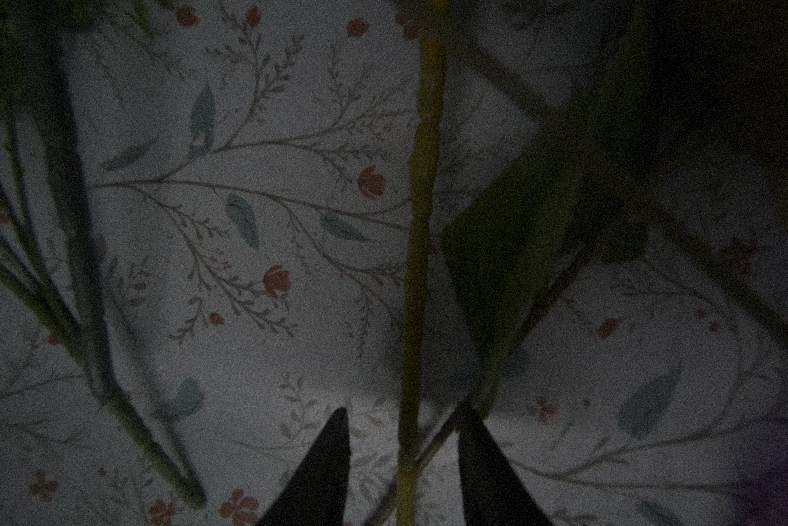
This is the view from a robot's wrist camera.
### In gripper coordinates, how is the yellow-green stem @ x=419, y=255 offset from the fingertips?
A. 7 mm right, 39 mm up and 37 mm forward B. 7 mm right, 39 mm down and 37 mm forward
A. 7 mm right, 39 mm up and 37 mm forward

